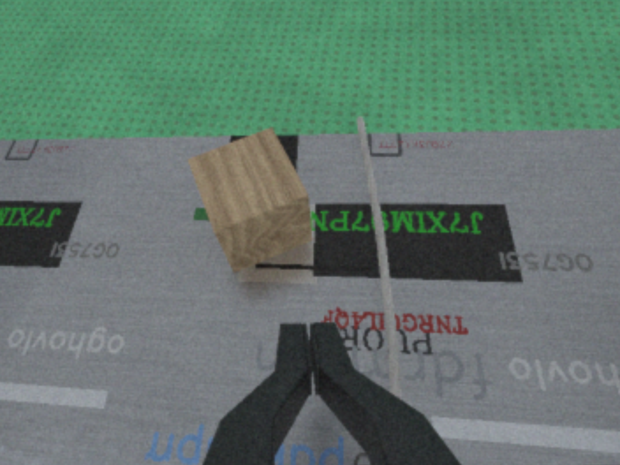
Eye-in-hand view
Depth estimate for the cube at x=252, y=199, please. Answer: 19.1 cm
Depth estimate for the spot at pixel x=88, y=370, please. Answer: 20.2 cm
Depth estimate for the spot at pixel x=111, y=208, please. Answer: 24.5 cm
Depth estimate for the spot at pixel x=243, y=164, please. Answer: 20.0 cm
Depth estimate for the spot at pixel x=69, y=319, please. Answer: 21.4 cm
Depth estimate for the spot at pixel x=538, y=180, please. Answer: 24.2 cm
